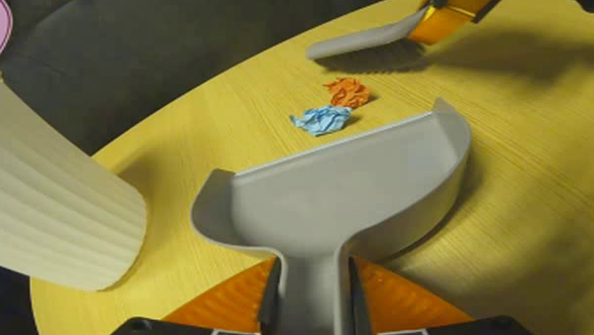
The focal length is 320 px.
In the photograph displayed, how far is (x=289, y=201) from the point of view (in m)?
0.242

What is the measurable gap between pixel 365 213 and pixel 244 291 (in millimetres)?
117

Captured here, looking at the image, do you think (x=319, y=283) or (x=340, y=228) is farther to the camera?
(x=340, y=228)

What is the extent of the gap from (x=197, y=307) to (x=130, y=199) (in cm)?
26.8

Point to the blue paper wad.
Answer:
[321, 119]

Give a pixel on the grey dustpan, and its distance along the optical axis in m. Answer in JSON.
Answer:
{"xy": [336, 187], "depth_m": 0.235}

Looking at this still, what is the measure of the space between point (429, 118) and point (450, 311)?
0.191 metres

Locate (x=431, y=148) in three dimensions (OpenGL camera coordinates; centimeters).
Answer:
(10.1, 1.6, -22.4)

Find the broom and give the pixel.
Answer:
(365, 47)

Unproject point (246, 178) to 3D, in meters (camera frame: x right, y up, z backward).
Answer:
(-0.046, -0.012, -0.280)

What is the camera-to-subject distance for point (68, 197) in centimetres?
22.8

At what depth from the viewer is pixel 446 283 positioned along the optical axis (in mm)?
171

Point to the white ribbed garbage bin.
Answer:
(14, 187)

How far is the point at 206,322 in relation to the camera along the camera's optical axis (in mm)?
90

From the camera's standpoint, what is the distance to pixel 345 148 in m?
0.263

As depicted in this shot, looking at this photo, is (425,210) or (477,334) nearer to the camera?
(477,334)

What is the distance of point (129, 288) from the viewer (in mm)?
273

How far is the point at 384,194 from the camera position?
0.213 metres

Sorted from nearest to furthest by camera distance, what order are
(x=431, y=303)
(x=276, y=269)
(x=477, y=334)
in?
(x=477, y=334), (x=431, y=303), (x=276, y=269)

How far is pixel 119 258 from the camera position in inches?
10.97

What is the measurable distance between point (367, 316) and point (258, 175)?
0.200m

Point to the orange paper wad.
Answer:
[347,91]
